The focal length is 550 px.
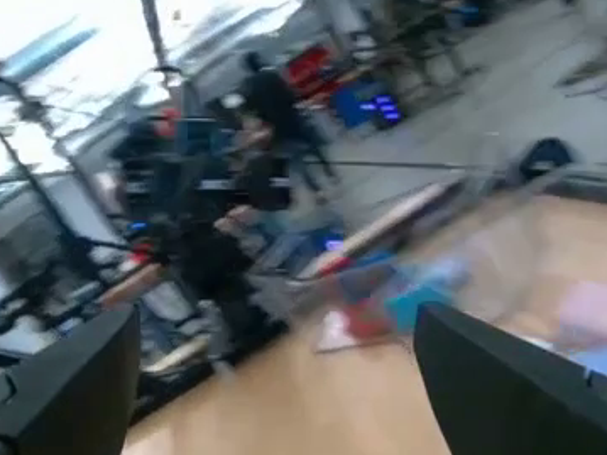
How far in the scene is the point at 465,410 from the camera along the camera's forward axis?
92mm

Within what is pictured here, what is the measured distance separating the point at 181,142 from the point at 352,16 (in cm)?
488.8

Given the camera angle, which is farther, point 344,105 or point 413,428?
point 344,105

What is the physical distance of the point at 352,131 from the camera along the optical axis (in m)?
5.507

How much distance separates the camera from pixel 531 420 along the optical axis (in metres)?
0.076

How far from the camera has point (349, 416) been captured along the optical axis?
450 mm

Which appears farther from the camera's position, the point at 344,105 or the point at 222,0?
the point at 344,105

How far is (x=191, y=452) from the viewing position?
20.97 inches

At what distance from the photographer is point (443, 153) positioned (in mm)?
4339

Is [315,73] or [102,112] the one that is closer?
[102,112]

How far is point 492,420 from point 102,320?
0.064 metres

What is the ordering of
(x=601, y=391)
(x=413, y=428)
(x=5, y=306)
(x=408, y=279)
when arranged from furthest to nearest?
(x=5, y=306)
(x=408, y=279)
(x=413, y=428)
(x=601, y=391)

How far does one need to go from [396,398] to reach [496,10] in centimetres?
536.5

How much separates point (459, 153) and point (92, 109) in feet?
9.523

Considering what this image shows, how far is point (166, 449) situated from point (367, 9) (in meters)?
5.027

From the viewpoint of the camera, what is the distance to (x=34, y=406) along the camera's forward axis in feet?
0.199

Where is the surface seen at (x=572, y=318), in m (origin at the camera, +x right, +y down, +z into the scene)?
(0.155, 0.053, 0.342)

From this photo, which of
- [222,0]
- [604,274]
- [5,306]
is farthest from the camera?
[222,0]

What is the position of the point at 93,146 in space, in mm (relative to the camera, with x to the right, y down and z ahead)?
(-1756, -680, 4409)

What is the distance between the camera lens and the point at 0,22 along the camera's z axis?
12.461 ft

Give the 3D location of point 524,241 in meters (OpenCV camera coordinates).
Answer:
(0.212, 0.013, 0.566)

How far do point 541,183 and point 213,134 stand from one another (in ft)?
1.194

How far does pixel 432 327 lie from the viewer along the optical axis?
0.338 feet
